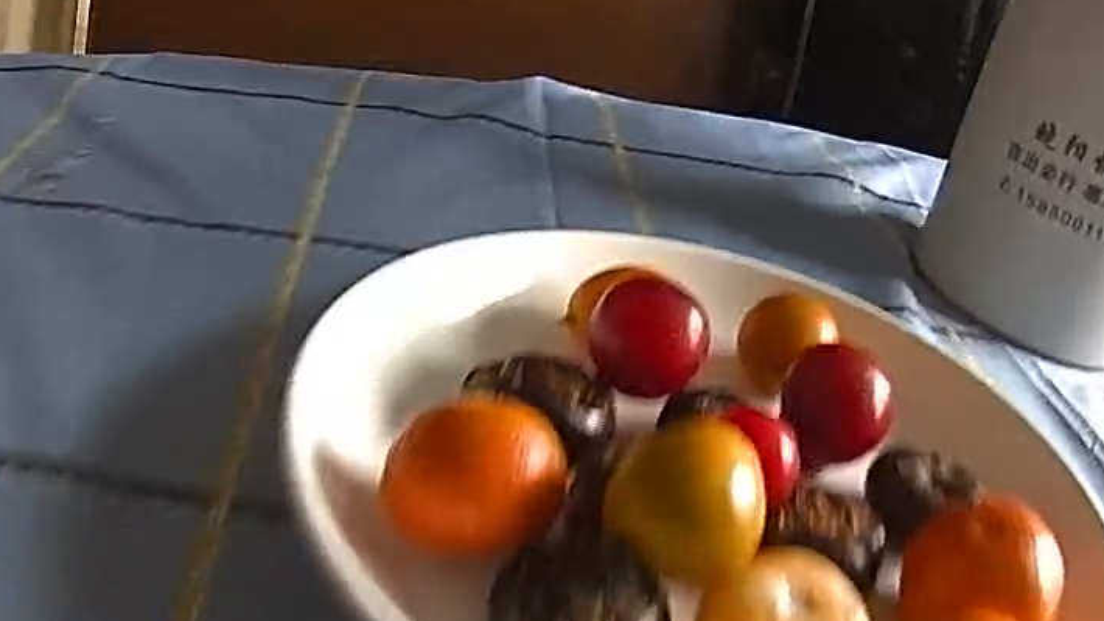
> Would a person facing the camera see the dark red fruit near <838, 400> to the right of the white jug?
yes
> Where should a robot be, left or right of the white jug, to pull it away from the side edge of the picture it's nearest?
left
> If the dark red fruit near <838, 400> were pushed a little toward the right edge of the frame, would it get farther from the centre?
yes
